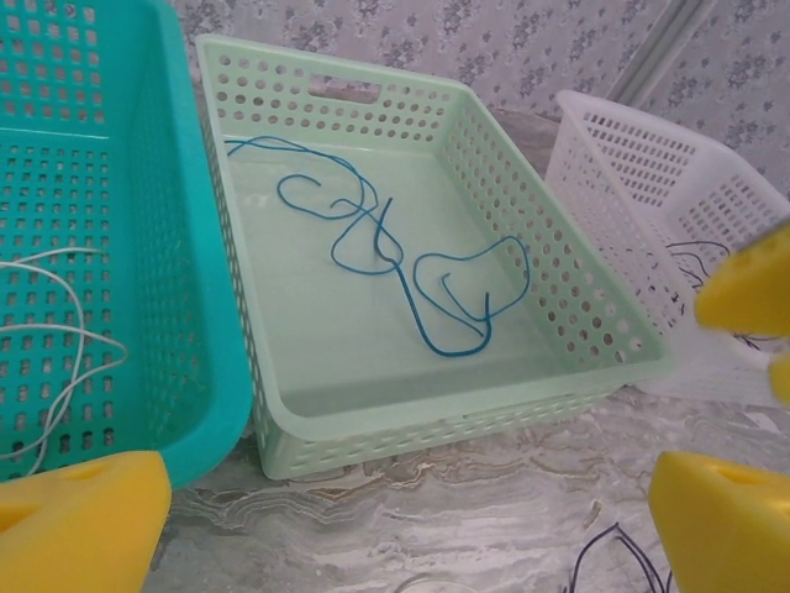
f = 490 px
The vertical direction in the picture that takes the pale green basket located at x=352, y=389 to the teal basket located at x=105, y=167 is up.
The side of the image the pale green basket located at x=352, y=389 must move toward to reach the teal basket located at x=105, y=167 is the left.
